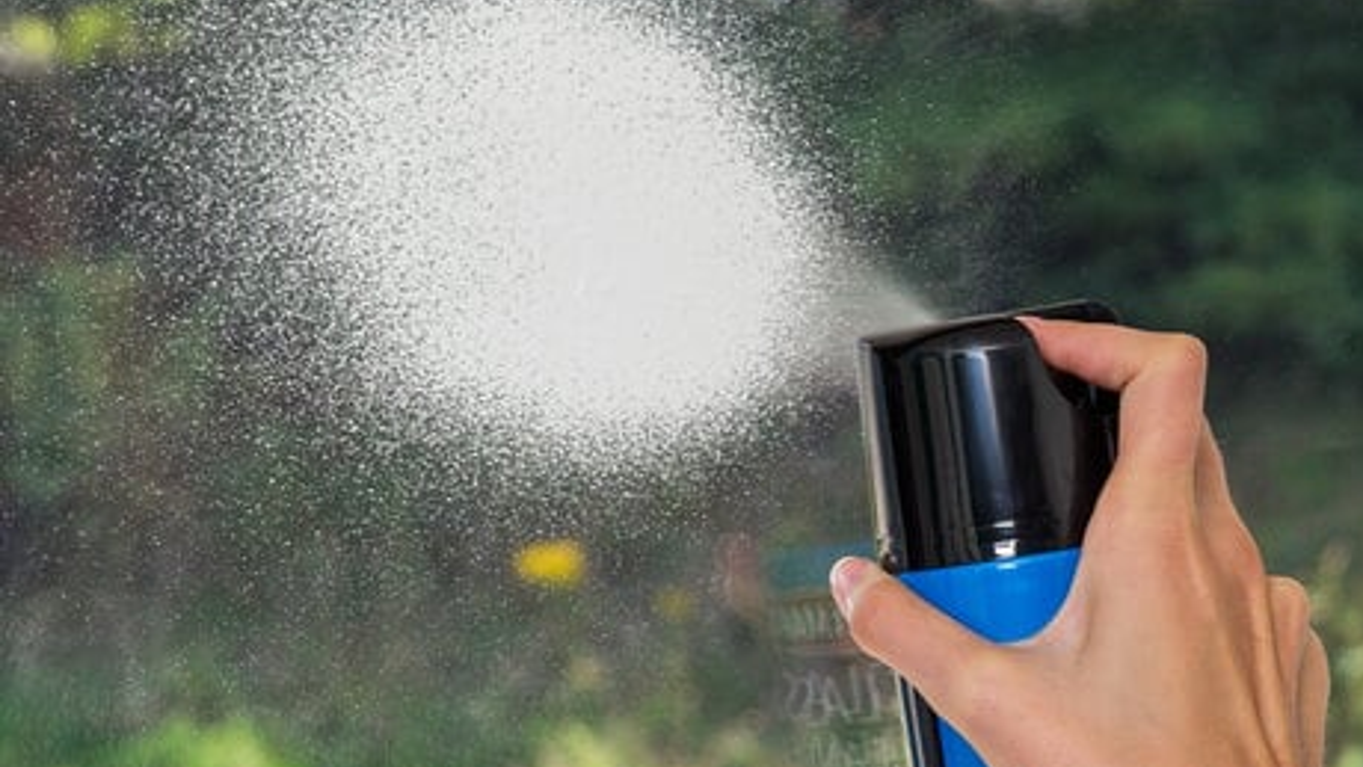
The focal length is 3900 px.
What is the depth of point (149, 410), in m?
1.065
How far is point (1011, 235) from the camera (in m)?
1.153
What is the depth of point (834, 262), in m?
1.118
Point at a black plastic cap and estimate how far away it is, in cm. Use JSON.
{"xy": [982, 442], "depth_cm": 89.8}
